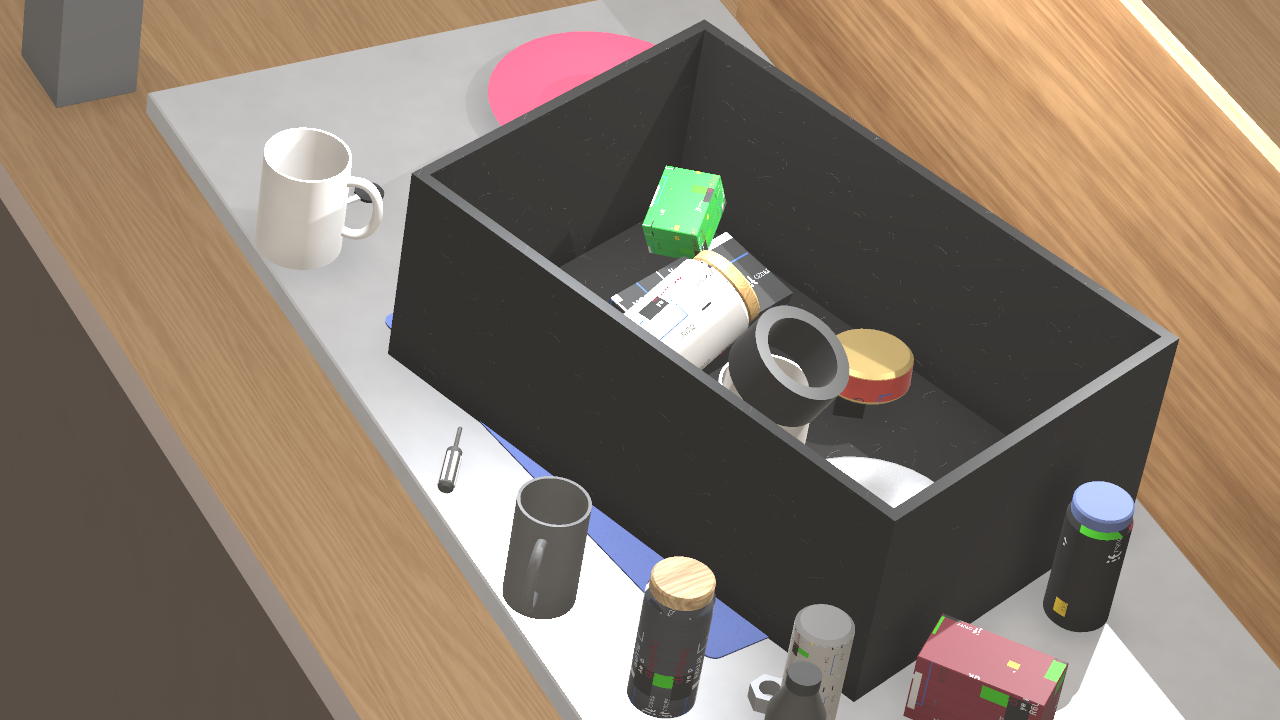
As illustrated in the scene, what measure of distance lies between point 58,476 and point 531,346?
1.487 ft

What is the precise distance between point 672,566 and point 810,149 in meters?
0.605

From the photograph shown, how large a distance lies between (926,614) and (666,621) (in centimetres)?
27.5

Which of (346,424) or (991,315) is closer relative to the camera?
(991,315)

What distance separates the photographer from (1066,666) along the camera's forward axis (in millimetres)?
4241

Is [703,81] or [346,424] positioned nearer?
[703,81]

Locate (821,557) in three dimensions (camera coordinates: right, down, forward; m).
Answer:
(0.160, 0.174, 4.227)

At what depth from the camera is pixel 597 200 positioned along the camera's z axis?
467.0cm

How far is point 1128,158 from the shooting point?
14.892 ft

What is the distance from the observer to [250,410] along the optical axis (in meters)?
5.643

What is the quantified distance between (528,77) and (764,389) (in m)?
0.639

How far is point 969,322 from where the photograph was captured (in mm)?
4554

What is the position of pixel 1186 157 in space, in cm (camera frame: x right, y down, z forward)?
(50.8, -18.8, 445.0)

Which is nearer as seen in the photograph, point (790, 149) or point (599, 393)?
point (599, 393)

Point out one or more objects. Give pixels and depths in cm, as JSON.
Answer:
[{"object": "mug", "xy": [308, 199], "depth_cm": 457.7}, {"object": "box", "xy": [684, 213], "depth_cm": 458.0}]

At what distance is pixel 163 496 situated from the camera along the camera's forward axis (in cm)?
403.7

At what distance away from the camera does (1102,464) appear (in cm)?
440.6

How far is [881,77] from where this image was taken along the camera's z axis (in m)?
4.921
